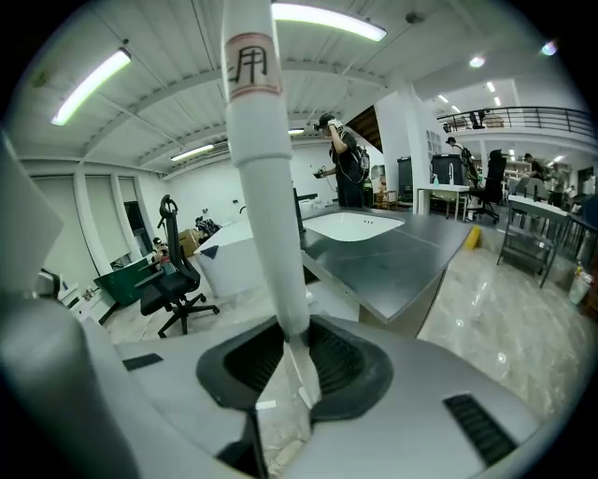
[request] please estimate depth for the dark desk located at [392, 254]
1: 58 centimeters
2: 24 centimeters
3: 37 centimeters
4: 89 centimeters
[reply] 2: 24 centimeters
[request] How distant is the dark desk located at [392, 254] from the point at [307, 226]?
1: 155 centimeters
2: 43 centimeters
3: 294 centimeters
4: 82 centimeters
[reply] 2: 43 centimeters
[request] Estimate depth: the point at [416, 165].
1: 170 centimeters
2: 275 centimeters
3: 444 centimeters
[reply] 1: 170 centimeters
